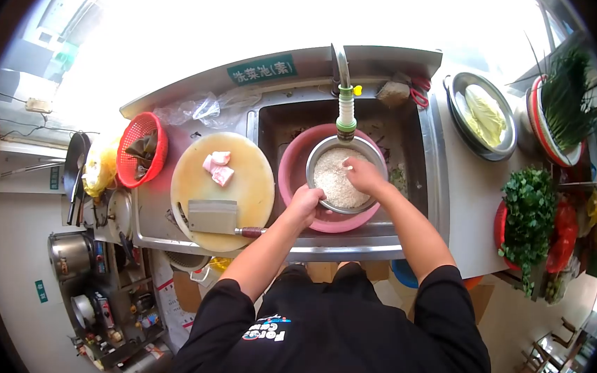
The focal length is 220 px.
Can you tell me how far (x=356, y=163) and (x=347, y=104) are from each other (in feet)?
0.52

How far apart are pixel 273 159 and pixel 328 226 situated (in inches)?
12.94

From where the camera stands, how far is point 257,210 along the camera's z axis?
24.08 inches

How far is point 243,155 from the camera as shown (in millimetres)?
616

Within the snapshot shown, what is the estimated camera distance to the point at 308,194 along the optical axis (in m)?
0.47

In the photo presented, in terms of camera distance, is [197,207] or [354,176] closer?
[354,176]

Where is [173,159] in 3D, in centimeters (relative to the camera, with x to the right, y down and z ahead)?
(-47.1, -10.8, 71.4)

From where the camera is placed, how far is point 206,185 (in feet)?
2.06

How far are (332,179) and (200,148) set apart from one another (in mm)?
422

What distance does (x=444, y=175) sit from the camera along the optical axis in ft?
1.75

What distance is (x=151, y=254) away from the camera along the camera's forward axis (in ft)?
5.13

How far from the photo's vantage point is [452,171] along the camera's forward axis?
0.53 m

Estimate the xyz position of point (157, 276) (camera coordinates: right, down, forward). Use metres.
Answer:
(-1.308, 0.810, 1.557)

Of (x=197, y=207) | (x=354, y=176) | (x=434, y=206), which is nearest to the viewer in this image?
(x=354, y=176)

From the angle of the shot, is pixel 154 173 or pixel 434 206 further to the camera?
pixel 154 173

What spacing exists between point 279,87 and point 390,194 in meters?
0.46

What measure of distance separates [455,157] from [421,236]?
374 mm

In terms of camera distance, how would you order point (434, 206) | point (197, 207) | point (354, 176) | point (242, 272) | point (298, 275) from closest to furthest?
1. point (242, 272)
2. point (354, 176)
3. point (434, 206)
4. point (197, 207)
5. point (298, 275)

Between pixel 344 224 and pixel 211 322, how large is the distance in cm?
51.0

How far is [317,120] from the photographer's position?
105.9cm

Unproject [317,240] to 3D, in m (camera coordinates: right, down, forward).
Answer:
(0.059, 0.166, 0.649)

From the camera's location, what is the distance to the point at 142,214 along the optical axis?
0.71m
